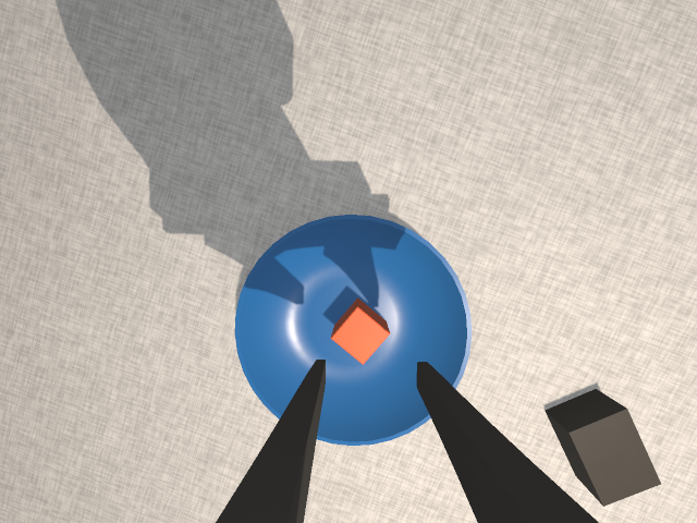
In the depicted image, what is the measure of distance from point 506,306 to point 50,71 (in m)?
0.41

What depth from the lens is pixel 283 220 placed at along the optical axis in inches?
8.37

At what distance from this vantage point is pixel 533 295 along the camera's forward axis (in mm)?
209

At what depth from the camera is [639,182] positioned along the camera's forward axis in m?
0.20

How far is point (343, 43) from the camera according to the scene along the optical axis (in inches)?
7.87

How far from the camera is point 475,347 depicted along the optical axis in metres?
0.21

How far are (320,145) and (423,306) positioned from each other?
0.15 m

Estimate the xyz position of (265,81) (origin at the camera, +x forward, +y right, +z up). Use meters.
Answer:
(0.204, -0.064, 0.138)

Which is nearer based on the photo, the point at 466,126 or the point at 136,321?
the point at 466,126

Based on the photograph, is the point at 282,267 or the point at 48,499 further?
the point at 48,499

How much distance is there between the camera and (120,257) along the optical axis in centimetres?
22.1

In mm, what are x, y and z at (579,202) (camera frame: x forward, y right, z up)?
(202, 175, 45)

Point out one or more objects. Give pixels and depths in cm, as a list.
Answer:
- cube (359,331): 18.3 cm
- block (602,447): 19.1 cm
- bowl (321,293): 21.2 cm

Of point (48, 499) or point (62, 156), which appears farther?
point (48, 499)

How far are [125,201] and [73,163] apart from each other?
51 mm

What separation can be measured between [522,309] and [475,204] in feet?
0.30

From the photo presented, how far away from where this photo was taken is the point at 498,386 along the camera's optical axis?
21.6cm

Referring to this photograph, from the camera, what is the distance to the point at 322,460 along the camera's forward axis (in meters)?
0.23
